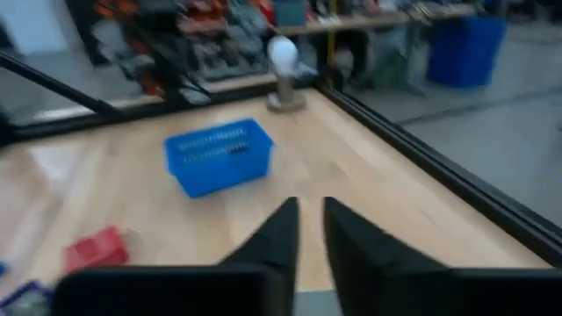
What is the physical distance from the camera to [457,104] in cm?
274.7

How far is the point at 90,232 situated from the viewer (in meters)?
0.39

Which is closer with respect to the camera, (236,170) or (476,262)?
(476,262)

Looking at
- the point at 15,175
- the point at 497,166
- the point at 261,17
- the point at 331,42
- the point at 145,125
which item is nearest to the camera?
the point at 15,175

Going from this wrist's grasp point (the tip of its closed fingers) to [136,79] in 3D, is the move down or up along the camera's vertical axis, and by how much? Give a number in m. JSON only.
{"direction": "up", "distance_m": 0.163}

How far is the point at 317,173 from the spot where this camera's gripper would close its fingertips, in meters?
0.36

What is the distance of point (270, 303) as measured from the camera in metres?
0.04

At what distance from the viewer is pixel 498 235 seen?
331 mm

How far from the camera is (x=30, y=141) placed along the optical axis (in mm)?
651

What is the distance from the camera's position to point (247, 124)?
514 mm

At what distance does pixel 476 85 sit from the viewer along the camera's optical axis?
3.06m

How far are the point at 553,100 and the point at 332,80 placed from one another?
3.07 metres

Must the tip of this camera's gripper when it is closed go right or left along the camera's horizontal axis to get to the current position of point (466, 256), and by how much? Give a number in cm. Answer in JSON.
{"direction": "right", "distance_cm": 19.4}

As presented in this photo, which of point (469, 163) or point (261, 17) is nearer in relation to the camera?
point (469, 163)

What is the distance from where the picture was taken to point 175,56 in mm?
501

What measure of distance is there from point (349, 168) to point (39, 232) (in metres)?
0.47

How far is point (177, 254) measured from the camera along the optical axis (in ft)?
1.13

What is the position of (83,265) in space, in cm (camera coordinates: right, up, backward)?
(-21.9, -11.7, -30.5)

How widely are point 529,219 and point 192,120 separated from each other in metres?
0.65

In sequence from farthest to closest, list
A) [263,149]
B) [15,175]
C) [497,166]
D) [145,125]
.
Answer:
[497,166], [145,125], [15,175], [263,149]

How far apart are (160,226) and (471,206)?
0.43m

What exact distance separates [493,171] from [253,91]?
1.83m

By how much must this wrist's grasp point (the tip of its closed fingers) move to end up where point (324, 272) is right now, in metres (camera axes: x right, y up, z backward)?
(0.035, -0.107, -0.200)

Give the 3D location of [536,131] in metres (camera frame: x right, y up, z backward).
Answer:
(2.022, 0.219, -2.213)

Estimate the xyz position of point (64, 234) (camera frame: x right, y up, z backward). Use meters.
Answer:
(-0.305, -0.106, -0.386)

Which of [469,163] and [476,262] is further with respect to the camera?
[469,163]

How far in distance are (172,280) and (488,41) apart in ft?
11.98
